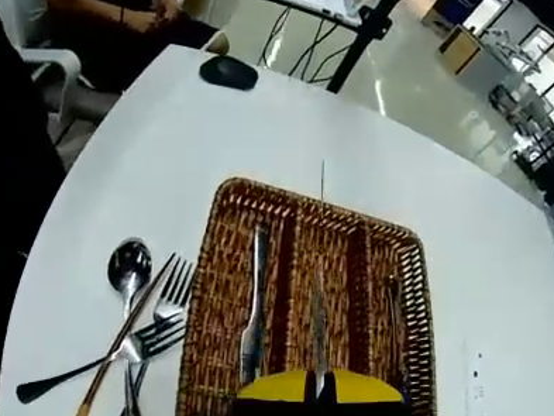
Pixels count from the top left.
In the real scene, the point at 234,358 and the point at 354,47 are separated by 0.707 m, point to point.
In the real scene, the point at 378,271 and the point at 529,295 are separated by 0.440 m, point to point.
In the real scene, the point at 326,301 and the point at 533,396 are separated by 0.494 m, point to point.
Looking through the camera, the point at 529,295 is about 0.452 m away.
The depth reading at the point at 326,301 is 0.310 m.
